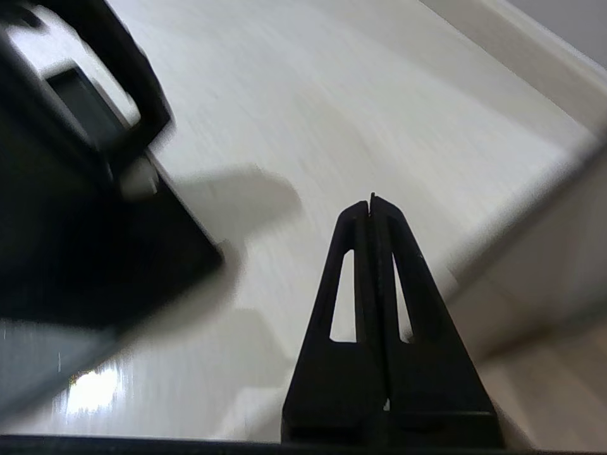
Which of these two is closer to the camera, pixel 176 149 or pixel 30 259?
pixel 30 259

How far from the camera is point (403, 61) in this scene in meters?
0.406

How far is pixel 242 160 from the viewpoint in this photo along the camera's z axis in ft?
1.134

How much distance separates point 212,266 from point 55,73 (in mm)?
232

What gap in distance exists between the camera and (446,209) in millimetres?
326

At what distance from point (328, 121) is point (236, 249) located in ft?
0.480

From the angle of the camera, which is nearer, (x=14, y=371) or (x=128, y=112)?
(x=14, y=371)

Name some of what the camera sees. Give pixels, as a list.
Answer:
- kettle (6, 158)

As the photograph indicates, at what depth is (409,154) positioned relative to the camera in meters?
0.352

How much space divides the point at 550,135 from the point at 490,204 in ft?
0.350

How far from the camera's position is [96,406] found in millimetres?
252

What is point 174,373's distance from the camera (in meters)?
0.262

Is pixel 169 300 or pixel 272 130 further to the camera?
pixel 272 130

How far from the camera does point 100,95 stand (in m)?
0.367

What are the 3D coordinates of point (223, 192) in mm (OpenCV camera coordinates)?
(-63, -28, 330)

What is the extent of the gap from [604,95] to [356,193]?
24.5 cm

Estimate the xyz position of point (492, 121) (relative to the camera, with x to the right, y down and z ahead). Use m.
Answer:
(0.178, -0.100, 0.370)

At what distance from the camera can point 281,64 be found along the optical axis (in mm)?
402
